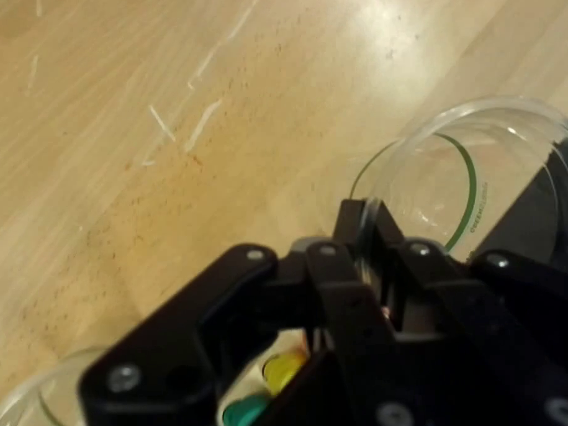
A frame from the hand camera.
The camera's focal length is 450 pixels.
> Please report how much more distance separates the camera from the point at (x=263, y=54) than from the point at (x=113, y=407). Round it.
~24 cm
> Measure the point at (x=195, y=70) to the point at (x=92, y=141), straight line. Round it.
~8 cm
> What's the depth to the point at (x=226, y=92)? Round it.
~32 cm
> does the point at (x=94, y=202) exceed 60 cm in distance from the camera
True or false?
false
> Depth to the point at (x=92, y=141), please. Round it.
~30 cm
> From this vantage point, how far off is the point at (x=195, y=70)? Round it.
~31 cm
